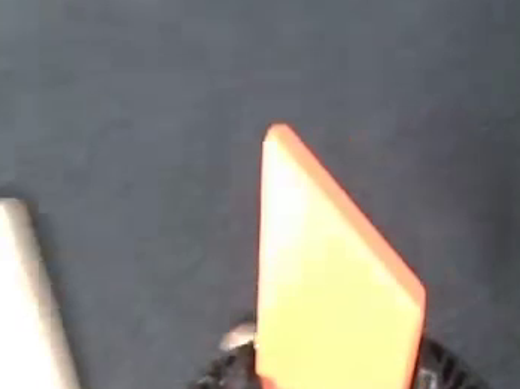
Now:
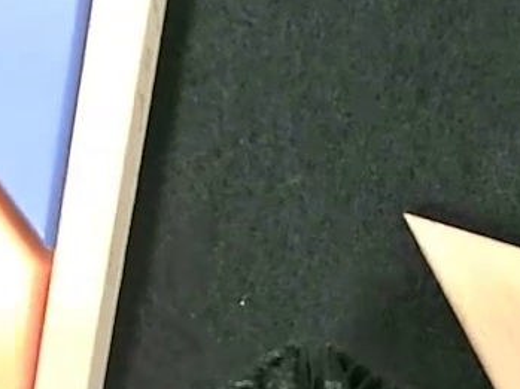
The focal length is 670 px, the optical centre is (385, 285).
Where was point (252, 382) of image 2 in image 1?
on the gripper
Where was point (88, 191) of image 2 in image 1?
out of view
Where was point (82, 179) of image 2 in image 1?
out of view
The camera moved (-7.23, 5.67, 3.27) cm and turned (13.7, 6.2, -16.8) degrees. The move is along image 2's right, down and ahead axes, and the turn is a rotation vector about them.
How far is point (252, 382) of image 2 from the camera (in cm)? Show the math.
Same point in image 1: it moves with the camera, so can't triangulate
Estimated depth ≈ 11.5 cm
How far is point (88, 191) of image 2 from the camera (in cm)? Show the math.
Same point in image 1: out of view, so can't triangulate
Estimated depth ≈ 12.9 cm
